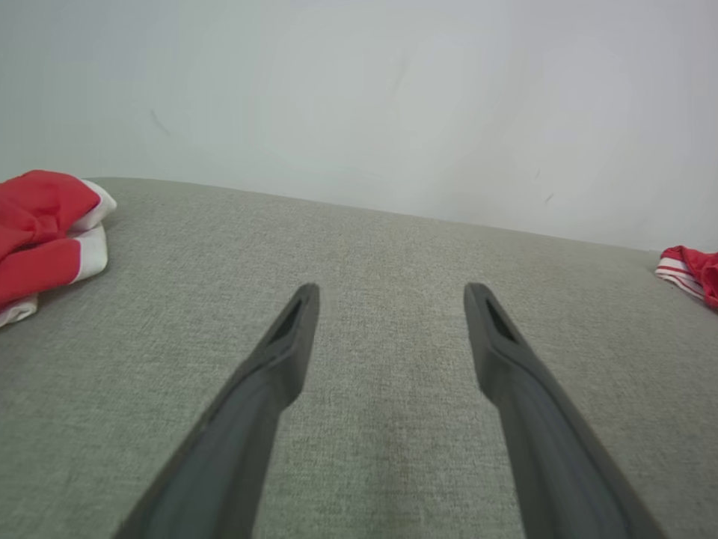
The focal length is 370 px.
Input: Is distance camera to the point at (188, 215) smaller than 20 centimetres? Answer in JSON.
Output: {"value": false}
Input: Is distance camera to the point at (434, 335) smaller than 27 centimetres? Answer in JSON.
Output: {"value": true}
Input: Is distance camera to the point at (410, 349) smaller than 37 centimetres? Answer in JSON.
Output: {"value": true}
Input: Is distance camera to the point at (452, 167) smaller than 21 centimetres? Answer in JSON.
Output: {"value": false}
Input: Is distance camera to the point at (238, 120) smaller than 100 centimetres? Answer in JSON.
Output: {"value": true}
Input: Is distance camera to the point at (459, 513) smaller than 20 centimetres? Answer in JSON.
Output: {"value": true}
